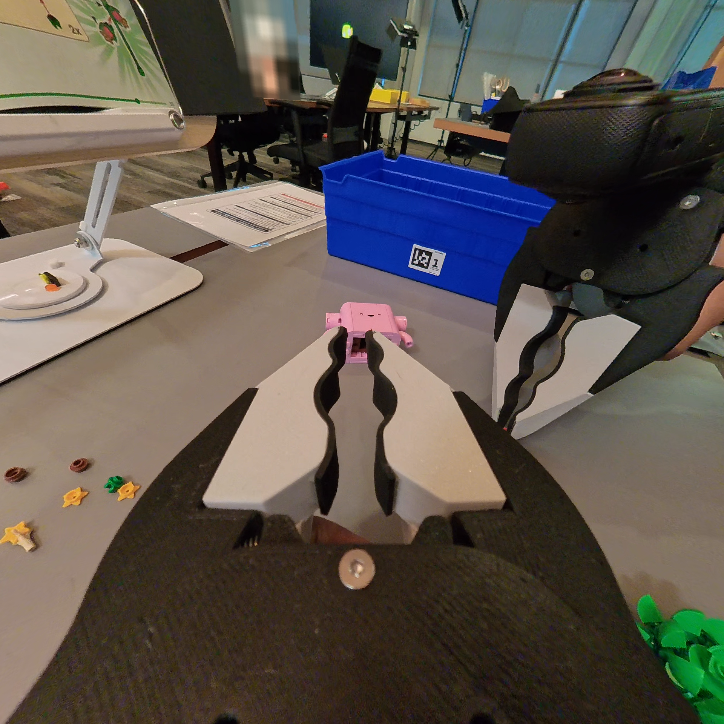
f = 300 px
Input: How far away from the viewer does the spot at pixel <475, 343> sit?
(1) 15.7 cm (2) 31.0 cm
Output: (2)
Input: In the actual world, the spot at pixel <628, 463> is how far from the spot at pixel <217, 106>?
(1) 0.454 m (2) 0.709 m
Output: (1)
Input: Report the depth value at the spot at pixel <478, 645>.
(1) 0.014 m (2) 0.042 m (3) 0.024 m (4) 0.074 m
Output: (2)
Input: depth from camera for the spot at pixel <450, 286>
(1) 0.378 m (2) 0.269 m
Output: (1)
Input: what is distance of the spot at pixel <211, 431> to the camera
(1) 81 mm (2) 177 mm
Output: (1)
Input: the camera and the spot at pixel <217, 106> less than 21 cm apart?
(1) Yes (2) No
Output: (2)
